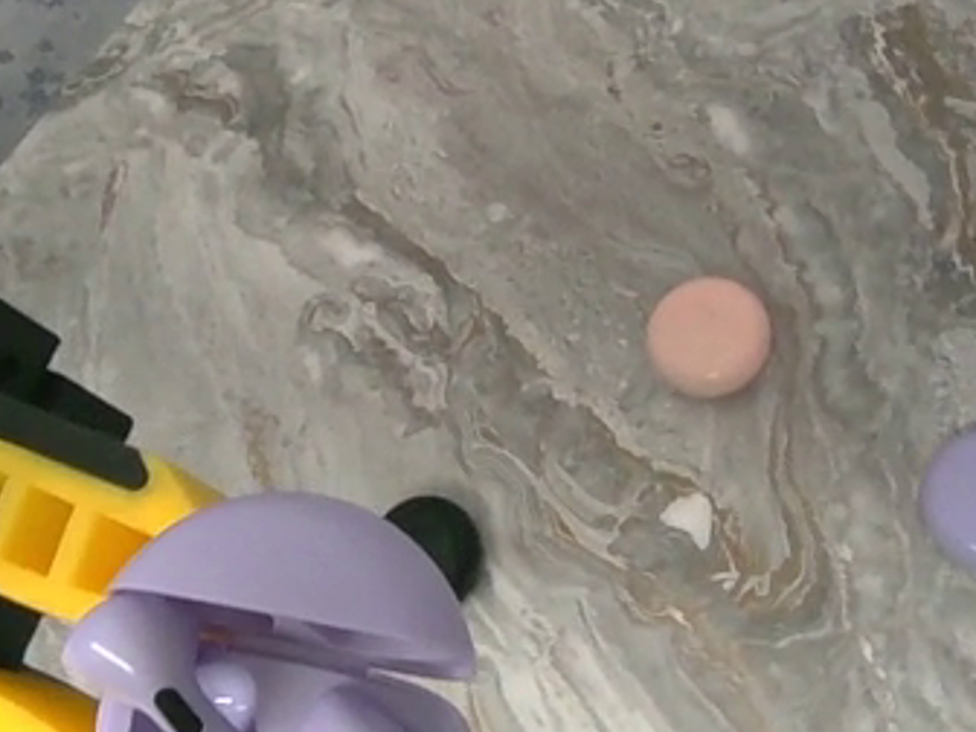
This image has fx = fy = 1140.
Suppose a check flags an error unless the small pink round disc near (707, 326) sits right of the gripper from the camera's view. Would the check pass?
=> yes
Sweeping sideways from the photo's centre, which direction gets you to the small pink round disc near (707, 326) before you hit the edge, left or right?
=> right
